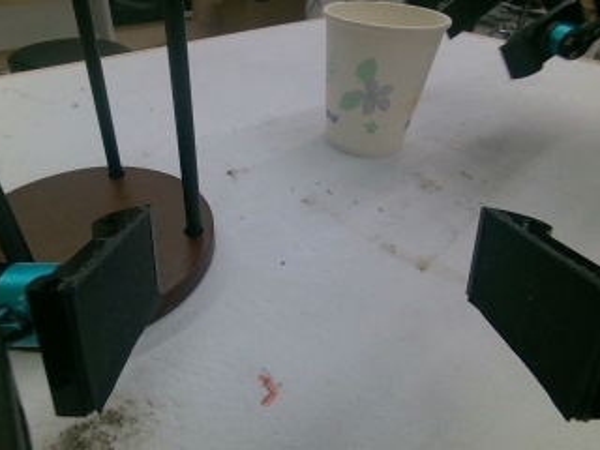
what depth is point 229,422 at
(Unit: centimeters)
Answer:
About 12.4 centimeters
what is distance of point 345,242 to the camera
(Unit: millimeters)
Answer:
About 197 millimeters
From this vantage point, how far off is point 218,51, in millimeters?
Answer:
About 434 millimeters
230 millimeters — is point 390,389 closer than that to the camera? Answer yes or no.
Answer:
Yes
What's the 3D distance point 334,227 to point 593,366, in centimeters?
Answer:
About 14.6 centimeters
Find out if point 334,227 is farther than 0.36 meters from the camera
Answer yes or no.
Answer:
No
